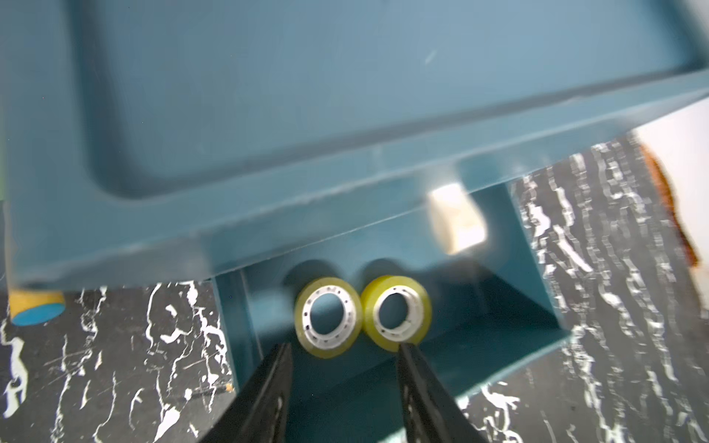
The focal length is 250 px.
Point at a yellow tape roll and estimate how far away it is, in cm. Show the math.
Location: (410, 333)
Edge pixels: (364, 315), (431, 310)
Size in the image = √((431 − 364)² + (315 − 310)²) = 67 px
Physical size ≈ 4.8 cm
Depth = focal length × physical size / size in the image = 250 × 4.8 / 67 = 17.9 cm
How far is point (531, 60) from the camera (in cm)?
6.2
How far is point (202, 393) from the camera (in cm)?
21.5
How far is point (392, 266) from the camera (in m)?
0.191
